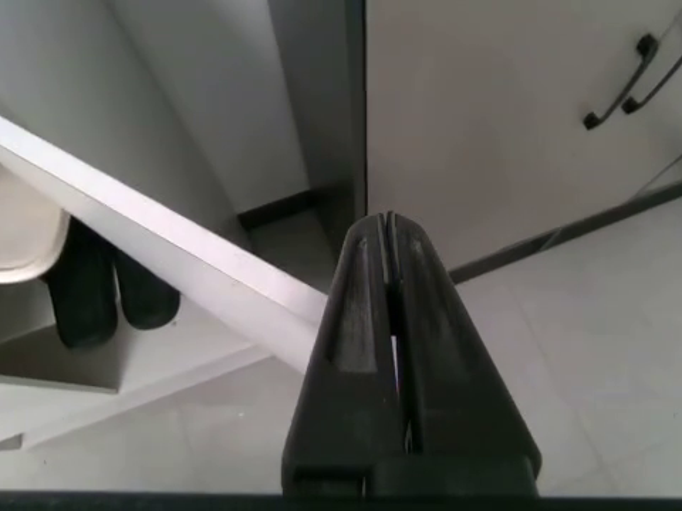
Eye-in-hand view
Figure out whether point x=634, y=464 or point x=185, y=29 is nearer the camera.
point x=185, y=29
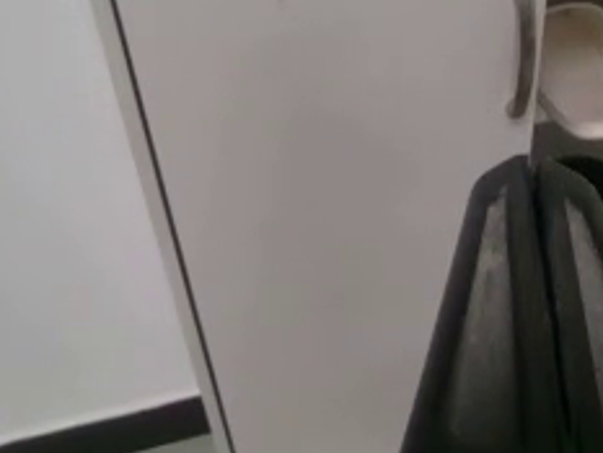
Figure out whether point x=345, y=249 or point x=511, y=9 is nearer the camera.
point x=511, y=9
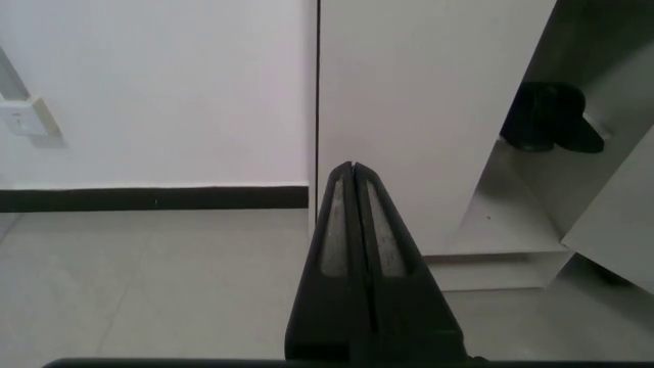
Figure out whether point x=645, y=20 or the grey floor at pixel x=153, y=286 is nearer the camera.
point x=645, y=20
